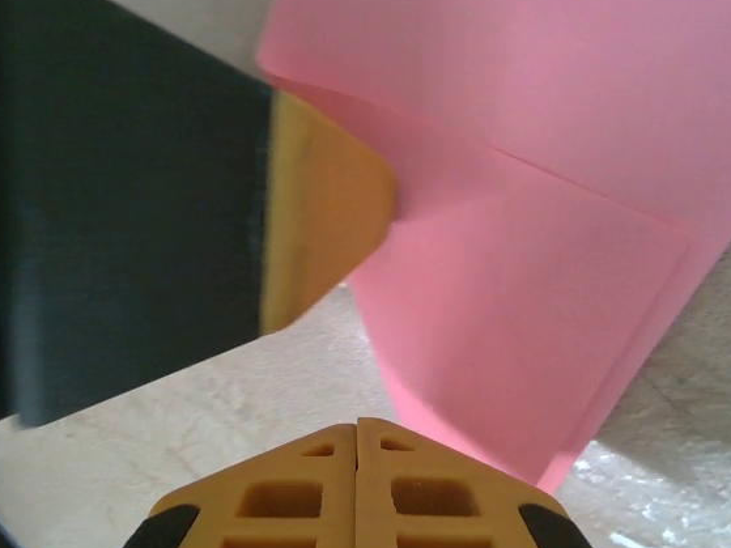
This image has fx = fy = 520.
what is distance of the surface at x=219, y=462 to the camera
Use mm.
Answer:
~168 millimetres
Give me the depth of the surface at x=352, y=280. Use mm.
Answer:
~121 millimetres
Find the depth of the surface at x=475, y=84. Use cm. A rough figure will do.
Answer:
~9 centimetres
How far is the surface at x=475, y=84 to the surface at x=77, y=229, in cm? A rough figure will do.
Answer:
~7 centimetres
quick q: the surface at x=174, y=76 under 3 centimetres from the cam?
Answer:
No
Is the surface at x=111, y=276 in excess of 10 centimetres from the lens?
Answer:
No
